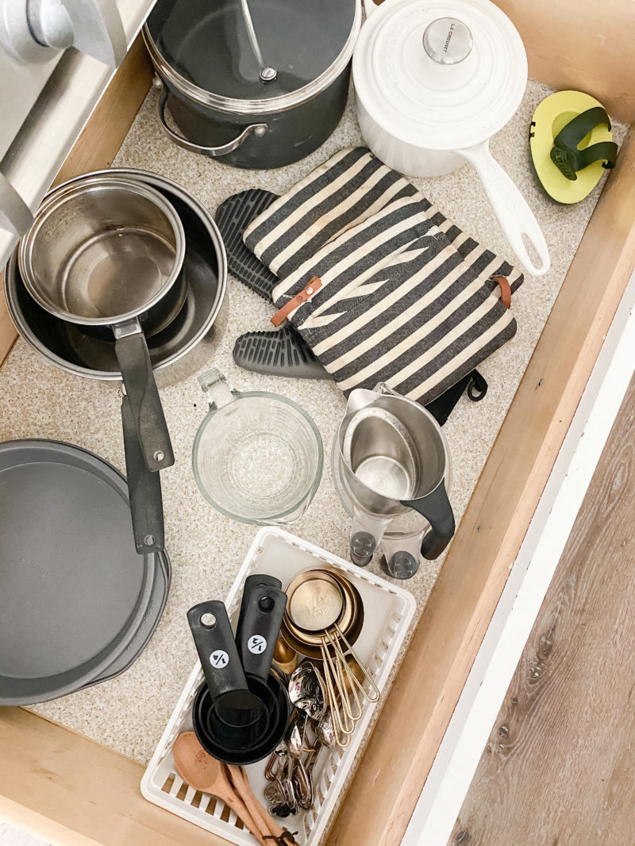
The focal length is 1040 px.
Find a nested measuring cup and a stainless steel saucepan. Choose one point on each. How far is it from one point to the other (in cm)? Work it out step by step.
Nested measuring cup: at (255, 454), depth ~ 103.8 cm
Stainless steel saucepan: at (113, 278), depth ~ 101.4 cm
Gap across the image ~ 22.0 cm
Depth gap = 103.8 - 101.4 = 2.4 cm
Straight-line distance = sqrt(gap across the image**2 + depth gap**2) = sqrt(22.0**2 + 2.4**2) = 22.1 cm
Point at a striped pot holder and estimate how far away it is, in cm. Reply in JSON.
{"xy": [382, 279], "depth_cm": 102.3}
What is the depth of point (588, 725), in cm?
112.8
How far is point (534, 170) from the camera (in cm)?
106.9
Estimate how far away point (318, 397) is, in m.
1.047
